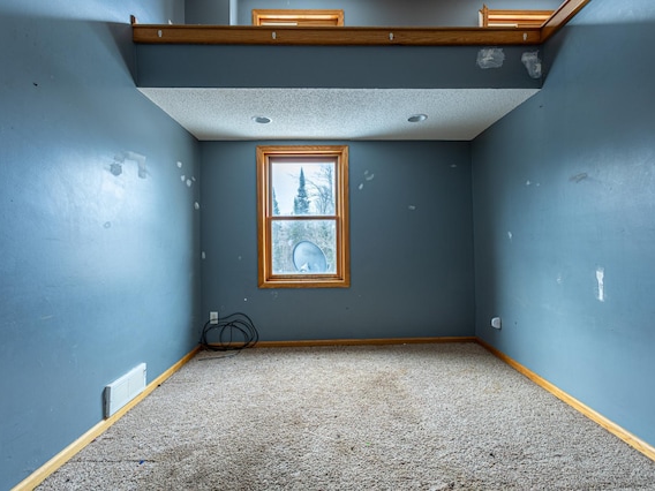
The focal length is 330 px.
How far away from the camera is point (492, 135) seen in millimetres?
2809

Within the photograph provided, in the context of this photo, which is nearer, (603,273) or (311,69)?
(603,273)

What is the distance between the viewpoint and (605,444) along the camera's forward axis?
153cm

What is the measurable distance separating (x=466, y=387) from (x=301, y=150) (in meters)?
2.52

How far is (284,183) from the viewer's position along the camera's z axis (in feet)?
11.1

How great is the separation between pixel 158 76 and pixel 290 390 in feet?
7.40

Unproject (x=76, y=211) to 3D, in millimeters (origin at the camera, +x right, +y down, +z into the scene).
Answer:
(-1202, -164, 1598)

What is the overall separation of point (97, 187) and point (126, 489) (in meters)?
1.42

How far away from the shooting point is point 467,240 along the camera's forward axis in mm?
3260

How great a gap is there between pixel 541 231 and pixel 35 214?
9.16 feet

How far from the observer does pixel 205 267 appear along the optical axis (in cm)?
324

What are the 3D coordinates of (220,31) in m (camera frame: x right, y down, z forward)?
(-0.68, -1.38, 2.11)

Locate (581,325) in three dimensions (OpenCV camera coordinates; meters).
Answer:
(1.48, 0.46, 1.84)

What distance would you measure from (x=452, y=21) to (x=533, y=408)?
337 centimetres

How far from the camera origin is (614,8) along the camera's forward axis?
157 cm

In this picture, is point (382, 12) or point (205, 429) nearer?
point (205, 429)

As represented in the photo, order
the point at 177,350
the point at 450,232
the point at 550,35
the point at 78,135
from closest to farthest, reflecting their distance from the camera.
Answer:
the point at 78,135
the point at 550,35
the point at 177,350
the point at 450,232

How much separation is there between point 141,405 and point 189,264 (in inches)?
48.9

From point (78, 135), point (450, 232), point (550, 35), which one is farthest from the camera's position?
point (450, 232)

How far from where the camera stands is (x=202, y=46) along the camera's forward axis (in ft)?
7.01

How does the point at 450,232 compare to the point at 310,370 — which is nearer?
the point at 310,370

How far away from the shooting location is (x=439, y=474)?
1369mm

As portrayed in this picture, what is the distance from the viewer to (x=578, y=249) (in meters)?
1.85
